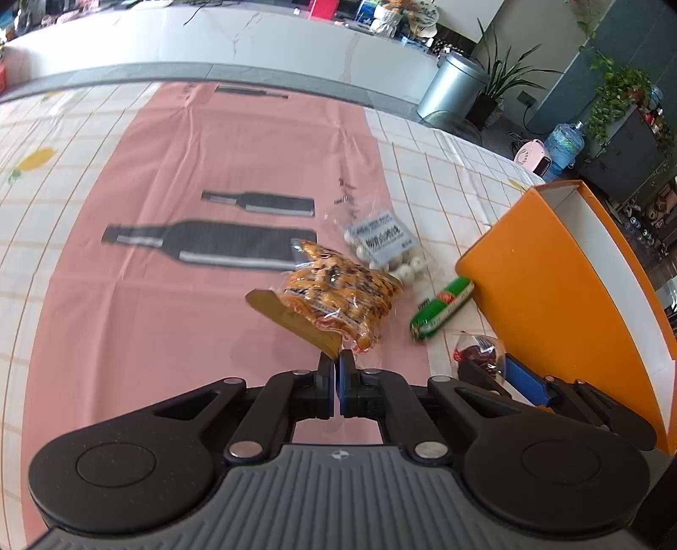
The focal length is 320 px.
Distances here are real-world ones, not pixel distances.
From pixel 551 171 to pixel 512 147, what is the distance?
1.547ft

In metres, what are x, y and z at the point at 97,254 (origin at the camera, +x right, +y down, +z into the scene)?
(-0.178, -0.021, 0.181)

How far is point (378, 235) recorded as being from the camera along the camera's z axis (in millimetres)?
254

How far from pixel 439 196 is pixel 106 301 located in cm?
34.7

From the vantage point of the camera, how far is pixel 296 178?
284 mm

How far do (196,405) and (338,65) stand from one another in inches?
65.45

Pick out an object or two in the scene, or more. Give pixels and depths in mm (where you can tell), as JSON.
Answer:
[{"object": "green sausage stick", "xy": [442, 307], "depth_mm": 230}, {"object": "orange snack bag", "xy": [339, 292]}, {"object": "orange box", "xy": [550, 296], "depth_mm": 209}]

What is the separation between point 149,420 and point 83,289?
0.17 m

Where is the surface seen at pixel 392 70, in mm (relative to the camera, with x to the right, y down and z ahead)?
(277, -1102, 1343)

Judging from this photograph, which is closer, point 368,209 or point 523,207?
point 523,207

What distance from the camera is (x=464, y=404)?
7.7 cm

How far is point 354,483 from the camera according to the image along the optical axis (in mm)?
50

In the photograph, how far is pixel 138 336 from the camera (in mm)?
166

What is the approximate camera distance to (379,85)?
141.6 cm

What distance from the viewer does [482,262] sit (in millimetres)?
259

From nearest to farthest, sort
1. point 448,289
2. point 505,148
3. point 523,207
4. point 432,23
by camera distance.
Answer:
point 523,207, point 448,289, point 432,23, point 505,148

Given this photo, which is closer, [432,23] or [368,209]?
[368,209]

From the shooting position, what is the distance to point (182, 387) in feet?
0.53
